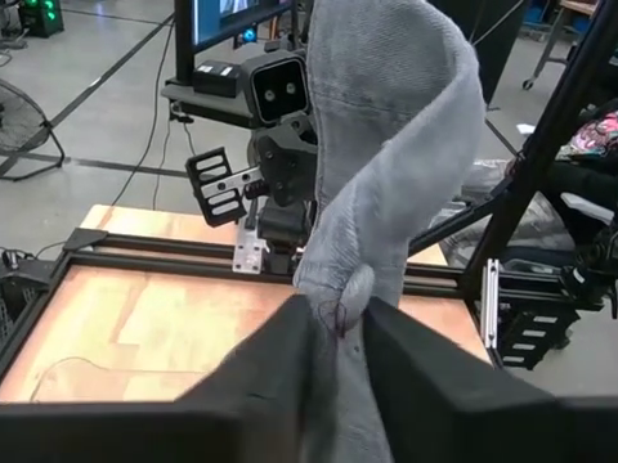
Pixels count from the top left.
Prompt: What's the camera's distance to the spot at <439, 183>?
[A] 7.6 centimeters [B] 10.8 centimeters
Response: [B]

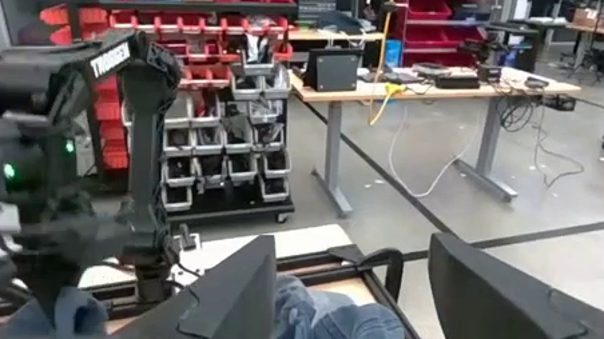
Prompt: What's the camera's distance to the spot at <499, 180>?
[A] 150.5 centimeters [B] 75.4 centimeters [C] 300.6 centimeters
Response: [C]

